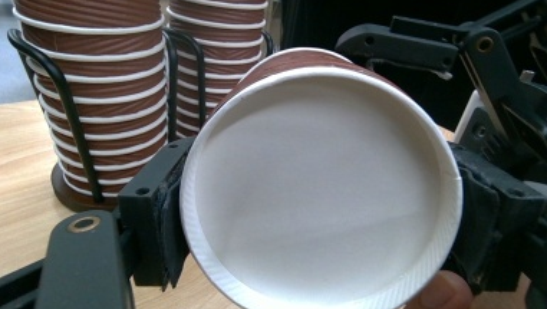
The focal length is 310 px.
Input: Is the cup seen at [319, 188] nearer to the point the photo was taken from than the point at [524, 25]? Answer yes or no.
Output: yes
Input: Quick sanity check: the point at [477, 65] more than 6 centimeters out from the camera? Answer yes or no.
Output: yes
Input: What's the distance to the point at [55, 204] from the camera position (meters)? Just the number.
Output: 0.26
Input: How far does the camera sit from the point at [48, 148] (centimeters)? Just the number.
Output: 31
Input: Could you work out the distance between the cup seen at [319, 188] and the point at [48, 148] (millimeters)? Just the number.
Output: 331
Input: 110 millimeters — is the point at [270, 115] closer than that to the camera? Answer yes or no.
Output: yes
